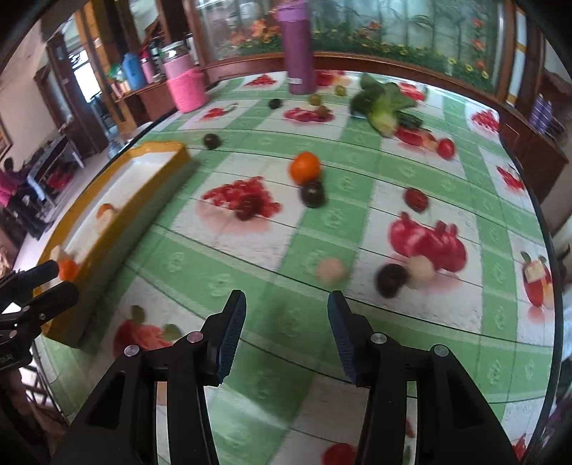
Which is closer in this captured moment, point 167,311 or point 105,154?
point 167,311

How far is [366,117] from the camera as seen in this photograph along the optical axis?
0.306 metres

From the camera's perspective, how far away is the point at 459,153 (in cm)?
24.6

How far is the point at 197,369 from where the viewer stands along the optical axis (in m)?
0.062

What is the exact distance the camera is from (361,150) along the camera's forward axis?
0.840 ft

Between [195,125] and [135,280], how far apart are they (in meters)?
0.323

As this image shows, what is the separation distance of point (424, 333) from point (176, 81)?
586mm

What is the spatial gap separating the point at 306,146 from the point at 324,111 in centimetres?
9.3

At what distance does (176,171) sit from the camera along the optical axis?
0.236 m

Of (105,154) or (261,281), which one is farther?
(105,154)

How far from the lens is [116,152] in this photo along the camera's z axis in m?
1.706

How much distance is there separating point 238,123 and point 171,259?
10.42 inches

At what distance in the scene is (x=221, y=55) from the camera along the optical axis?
0.993 metres

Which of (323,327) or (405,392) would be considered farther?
(323,327)

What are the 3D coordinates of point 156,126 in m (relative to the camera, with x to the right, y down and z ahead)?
(-0.307, -0.269, 0.413)

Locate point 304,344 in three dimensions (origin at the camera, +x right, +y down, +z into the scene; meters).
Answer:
(0.015, 0.075, 0.142)

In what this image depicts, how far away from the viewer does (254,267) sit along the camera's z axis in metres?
0.182
